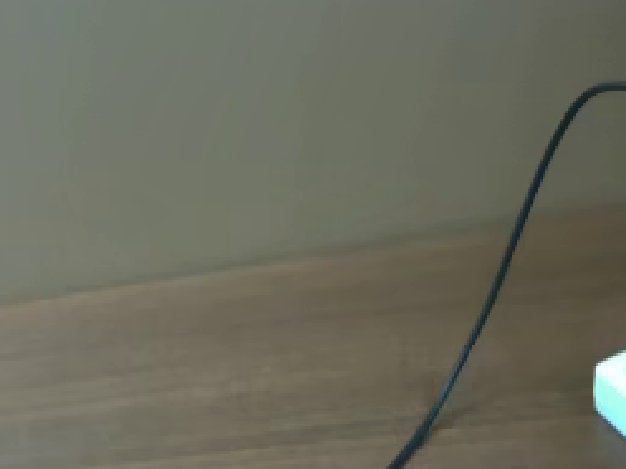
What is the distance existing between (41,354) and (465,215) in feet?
1.062

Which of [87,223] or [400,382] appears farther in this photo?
[87,223]

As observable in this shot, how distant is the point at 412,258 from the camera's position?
58.7 centimetres

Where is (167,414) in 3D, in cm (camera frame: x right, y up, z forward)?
(-8.3, -10.3, 45.4)

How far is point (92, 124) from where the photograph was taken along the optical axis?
0.593 m

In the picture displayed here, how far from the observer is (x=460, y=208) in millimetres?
623

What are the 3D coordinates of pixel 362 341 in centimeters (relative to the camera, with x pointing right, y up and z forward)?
(2.9, -6.5, 49.4)

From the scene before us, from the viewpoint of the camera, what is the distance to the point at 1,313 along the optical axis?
0.621 meters

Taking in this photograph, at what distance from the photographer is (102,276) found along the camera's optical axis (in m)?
0.637

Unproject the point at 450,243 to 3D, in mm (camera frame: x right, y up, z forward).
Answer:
(98, -7, 599)

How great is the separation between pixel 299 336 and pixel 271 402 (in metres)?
0.069

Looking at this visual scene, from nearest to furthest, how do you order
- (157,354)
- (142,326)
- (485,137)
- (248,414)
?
(248,414), (157,354), (142,326), (485,137)

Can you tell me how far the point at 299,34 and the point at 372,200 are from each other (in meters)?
0.132

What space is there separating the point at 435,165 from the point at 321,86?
101 millimetres

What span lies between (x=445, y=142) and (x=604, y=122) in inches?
4.42

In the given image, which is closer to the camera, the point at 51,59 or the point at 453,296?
the point at 453,296

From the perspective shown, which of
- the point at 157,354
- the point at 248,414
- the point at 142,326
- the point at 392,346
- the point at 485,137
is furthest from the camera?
the point at 485,137

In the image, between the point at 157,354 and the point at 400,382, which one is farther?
the point at 157,354

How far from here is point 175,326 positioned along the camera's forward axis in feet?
1.814

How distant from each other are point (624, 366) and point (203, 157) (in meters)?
0.336

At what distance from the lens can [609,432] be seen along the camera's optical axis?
38.2 centimetres

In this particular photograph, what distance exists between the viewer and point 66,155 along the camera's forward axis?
0.601m

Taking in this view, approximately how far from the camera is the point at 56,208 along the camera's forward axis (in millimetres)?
616
